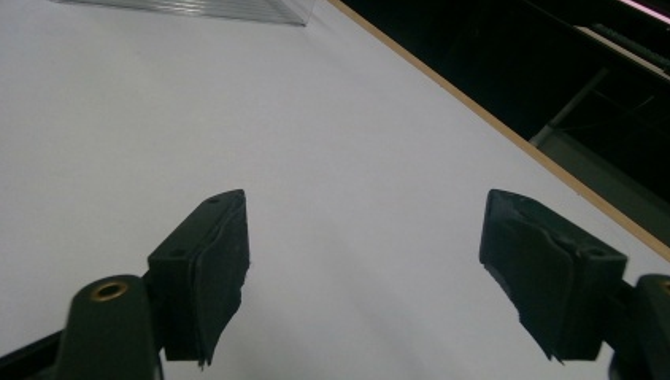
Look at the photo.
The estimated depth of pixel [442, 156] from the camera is 31.2 centimeters.
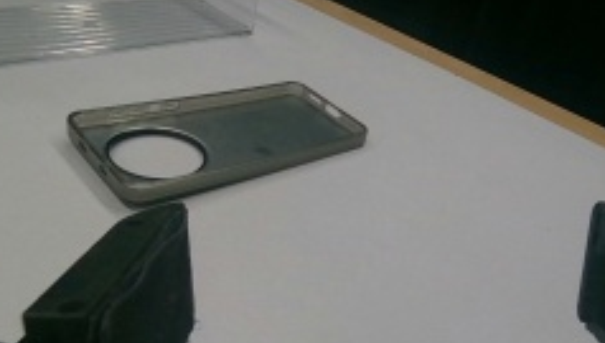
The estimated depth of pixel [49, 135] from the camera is 30.9 centimeters.
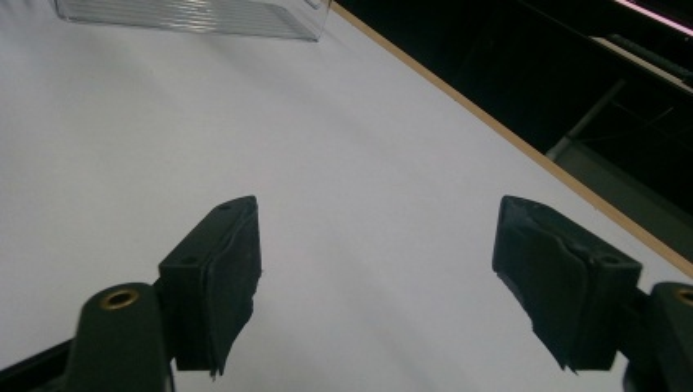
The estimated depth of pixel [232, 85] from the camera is 28.8 centimeters.
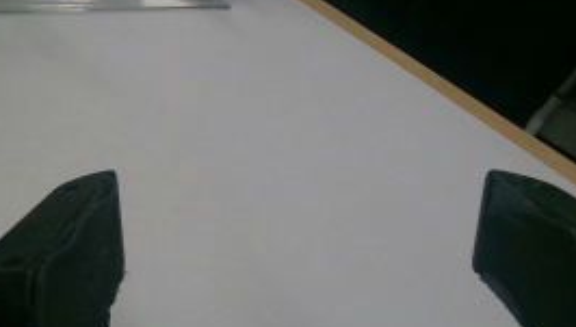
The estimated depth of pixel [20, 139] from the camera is 23.4 centimeters.
